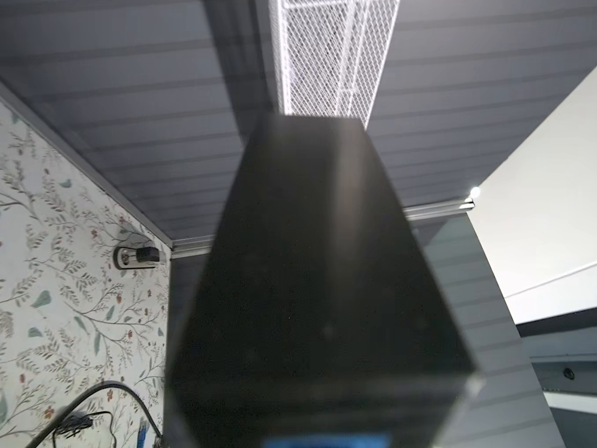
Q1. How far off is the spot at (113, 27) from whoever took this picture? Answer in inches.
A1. 14in

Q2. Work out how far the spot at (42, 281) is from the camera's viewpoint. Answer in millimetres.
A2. 414mm

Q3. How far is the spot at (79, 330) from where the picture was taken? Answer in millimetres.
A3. 471mm

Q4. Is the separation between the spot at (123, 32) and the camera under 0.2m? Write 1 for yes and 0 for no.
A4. 0

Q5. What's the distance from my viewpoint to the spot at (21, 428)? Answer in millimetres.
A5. 365mm

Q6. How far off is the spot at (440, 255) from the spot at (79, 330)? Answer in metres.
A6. 0.89m

